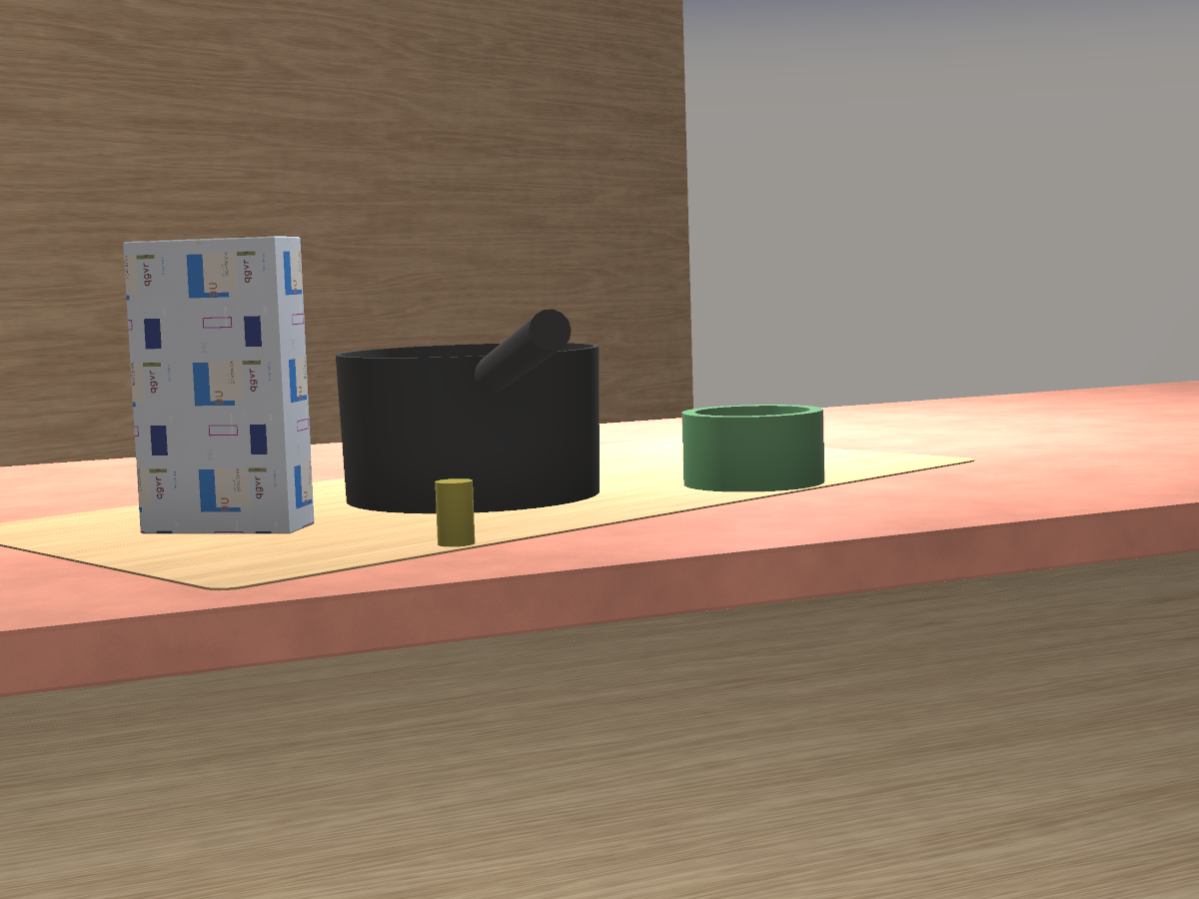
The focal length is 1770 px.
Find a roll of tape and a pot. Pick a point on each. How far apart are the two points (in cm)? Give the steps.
Roll of tape: at (753, 448), depth: about 112.3 cm
Pot: at (473, 421), depth: about 106.4 cm
Difference in the image plane: about 17.5 cm
Depth difference = 112.3 - 106.4 = 5.9 cm
Total distance = sqrt(difference in the image plane^2 + depth difference^2) = sqrt(17.5^2 + 5.9^2) = 18.5 cm
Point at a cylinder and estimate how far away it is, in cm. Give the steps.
Pixel: (455, 512)
Opposite edges: (453, 478), (456, 546)
Span in pixels = sqrt((456 - 453)^2 + (546 - 478)^2) = 68 px
True span: about 3.6 cm
Distance = focal length * true span / span in pixels = 1770 * 3.6 / 68 = 93.7 cm
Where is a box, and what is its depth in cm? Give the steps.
Pixel: (219, 385)
Opposite edges: (211, 239), (226, 533)
Span in pixels = sqrt((226 - 211)^2 + (533 - 239)^2) = 294 px
True span: about 16.8 cm
Distance = focal length * true span / span in pixels = 1770 * 16.8 / 294 = 101.1 cm
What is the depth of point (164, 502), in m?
1.02
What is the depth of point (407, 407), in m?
1.07
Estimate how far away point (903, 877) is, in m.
2.56
